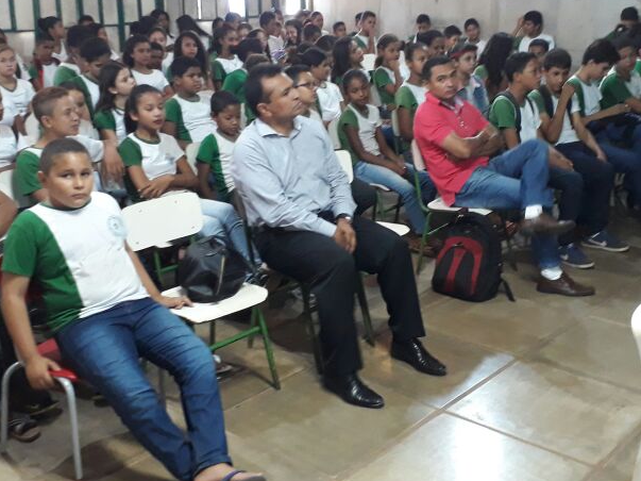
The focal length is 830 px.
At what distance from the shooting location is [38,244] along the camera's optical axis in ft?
8.70

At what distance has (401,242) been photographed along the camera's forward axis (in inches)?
134

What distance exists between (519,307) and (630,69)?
2256 millimetres

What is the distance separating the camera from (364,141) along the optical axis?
5074mm

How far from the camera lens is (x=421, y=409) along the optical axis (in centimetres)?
317

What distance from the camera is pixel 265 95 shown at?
3373 millimetres

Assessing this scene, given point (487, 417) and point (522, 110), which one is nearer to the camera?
point (487, 417)

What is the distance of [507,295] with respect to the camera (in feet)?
14.0

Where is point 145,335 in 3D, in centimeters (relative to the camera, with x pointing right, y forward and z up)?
(-57, 274, -31)

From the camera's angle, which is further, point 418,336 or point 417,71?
point 417,71

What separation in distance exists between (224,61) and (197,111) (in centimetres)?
236

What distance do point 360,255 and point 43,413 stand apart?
1356mm

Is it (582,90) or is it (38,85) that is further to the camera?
(38,85)

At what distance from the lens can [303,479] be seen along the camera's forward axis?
2740mm

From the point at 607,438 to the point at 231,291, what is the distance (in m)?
1.45

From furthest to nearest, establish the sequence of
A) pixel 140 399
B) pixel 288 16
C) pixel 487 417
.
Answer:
pixel 288 16 > pixel 487 417 > pixel 140 399

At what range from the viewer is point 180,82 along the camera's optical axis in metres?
4.72

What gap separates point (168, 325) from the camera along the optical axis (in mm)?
2773

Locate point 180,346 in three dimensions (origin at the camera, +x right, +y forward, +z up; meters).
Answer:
(-0.45, 2.71, -0.34)

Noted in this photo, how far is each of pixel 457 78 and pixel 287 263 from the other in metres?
1.49

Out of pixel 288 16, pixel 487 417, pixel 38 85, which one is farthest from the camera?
pixel 288 16

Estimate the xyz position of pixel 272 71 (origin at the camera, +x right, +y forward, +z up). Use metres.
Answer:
(-0.20, 3.39, 0.69)

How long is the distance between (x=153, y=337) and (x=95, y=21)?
6.65m
